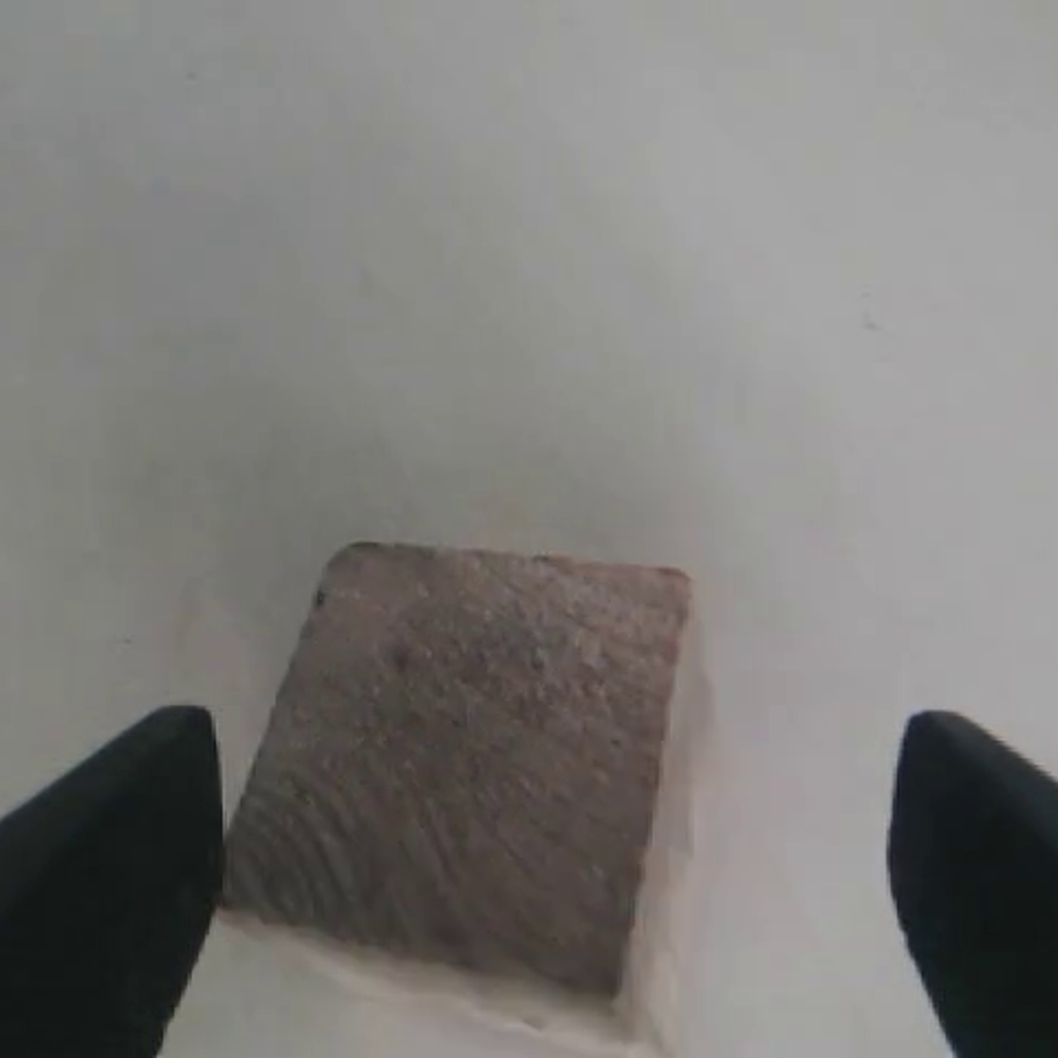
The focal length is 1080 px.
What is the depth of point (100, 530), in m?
0.21
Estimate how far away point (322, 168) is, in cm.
25.7
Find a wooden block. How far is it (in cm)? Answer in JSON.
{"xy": [448, 805], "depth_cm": 11.4}
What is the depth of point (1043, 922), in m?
0.09
